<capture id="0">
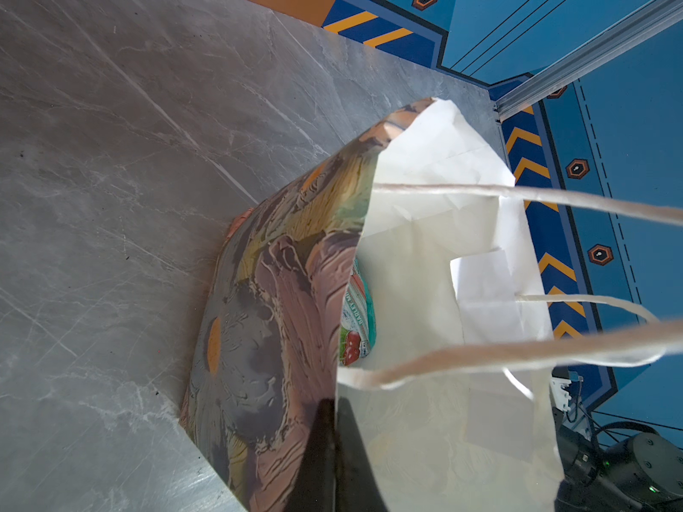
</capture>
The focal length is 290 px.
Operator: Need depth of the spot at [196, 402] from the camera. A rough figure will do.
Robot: About 231 mm
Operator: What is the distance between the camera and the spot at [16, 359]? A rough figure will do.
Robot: About 230 mm
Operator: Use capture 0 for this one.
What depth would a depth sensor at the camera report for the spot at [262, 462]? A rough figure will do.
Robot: About 116 mm
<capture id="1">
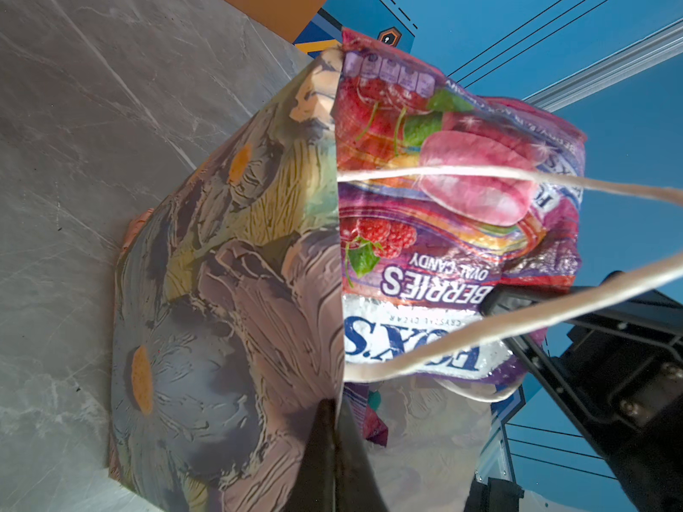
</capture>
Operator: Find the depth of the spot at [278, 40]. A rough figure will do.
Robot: About 470 mm
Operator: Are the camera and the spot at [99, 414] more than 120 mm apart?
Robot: Yep
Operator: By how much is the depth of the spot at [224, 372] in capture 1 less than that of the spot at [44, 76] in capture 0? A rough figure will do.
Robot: 151 mm
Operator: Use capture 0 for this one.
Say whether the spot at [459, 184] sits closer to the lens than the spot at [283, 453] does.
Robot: Nope
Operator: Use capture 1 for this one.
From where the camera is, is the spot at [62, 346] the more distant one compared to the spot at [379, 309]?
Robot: Yep
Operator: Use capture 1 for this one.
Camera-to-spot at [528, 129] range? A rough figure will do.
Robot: About 133 mm
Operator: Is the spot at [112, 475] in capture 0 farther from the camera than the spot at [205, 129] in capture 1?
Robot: Nope
